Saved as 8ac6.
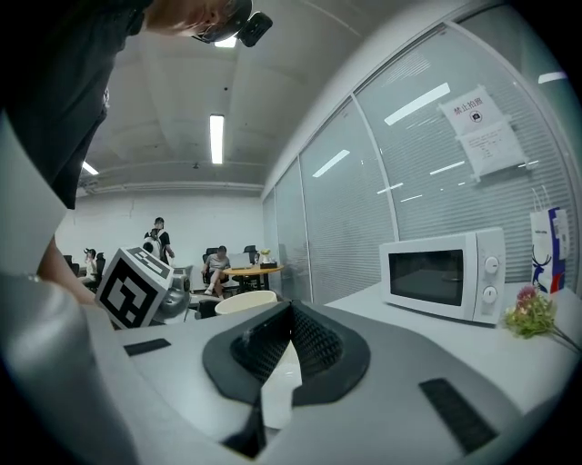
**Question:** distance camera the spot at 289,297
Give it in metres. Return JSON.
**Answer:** {"estimate_m": 2.20}

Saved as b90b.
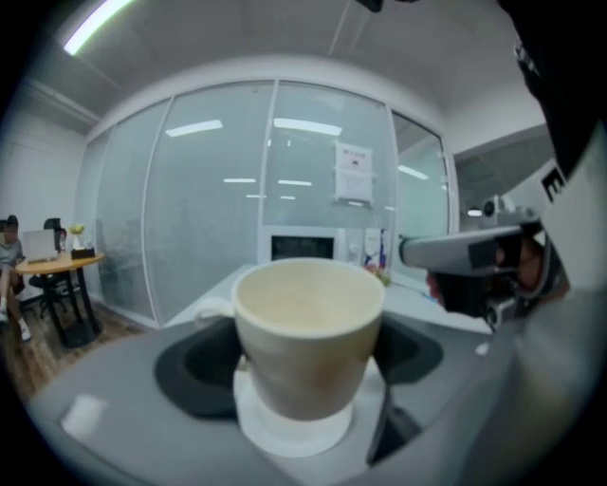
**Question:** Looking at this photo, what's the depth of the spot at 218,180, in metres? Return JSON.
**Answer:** {"estimate_m": 0.87}

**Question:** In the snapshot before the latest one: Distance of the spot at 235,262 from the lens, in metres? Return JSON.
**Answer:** {"estimate_m": 1.97}

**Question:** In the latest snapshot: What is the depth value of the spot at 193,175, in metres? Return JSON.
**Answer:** {"estimate_m": 0.84}

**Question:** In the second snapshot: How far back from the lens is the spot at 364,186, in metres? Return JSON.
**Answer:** {"estimate_m": 1.00}

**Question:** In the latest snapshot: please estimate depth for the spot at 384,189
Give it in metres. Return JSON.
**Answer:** {"estimate_m": 1.04}

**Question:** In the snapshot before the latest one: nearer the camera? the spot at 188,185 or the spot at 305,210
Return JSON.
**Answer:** {"estimate": "spot at 305,210"}

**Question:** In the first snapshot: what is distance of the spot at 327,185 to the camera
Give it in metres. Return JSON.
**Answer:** {"estimate_m": 1.31}

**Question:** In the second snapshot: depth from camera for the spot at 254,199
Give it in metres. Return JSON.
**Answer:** {"estimate_m": 0.92}

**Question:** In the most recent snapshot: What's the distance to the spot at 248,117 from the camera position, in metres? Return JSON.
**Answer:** {"estimate_m": 0.85}

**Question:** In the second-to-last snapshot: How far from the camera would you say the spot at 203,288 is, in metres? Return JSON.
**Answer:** {"estimate_m": 2.82}

